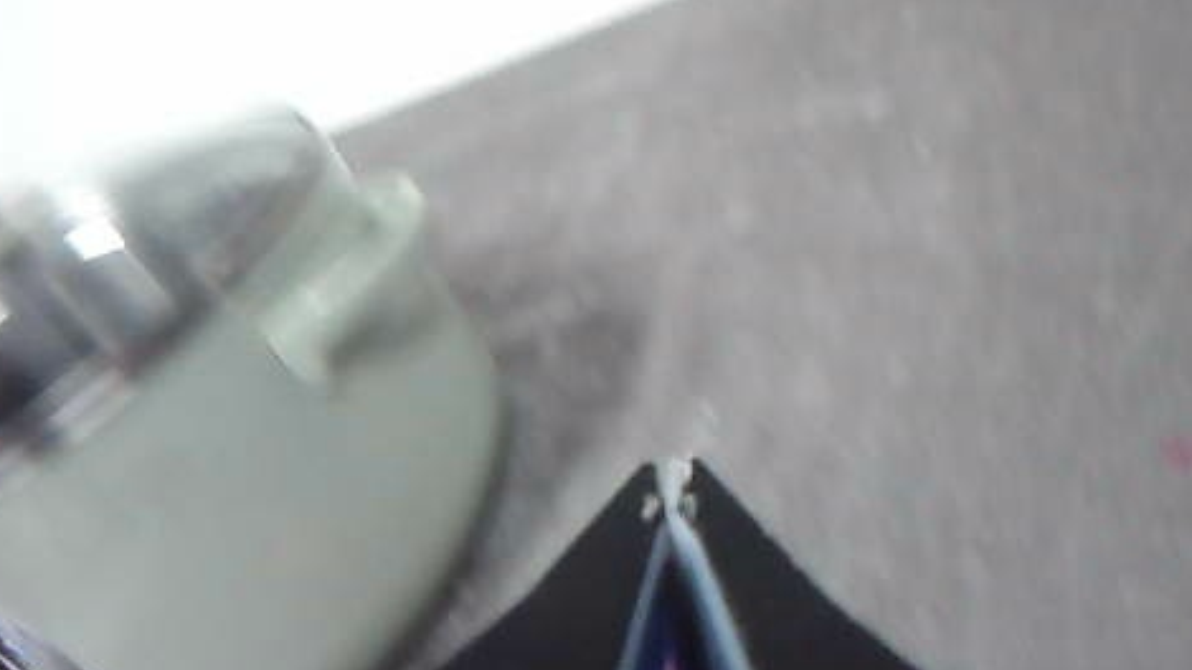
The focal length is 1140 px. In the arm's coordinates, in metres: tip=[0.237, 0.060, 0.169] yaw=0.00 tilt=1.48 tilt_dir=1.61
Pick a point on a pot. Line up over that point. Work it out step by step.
Pot: pixel (173, 455)
Where the gripper would land: below the image
Gap right in the image ≈ -0.161 m
Gap up in the image ≈ 0.143 m
Image right, in the arm's axes = (cos(yaw), sin(yaw)) = (cos(0.00), sin(0.00)) = (1.000, 0.000)
Image up, in the arm's axes = (-sin(yaw), cos(yaw)) = (0.000, 1.000)
Move = gap right × image right + gap up × image up = -0.161 × (1.000, 0.000) + 0.143 × (0.000, 1.000) = (-0.161, 0.143) m
Target = tip + move = (0.237, 0.060) + (-0.161, 0.143) = (0.076, 0.203) m
Length of the move = √((-0.161)² + 0.143²) = 0.215 m
Lined up already (within 0.02 m)? 0.215 ≥ 0.02, so no
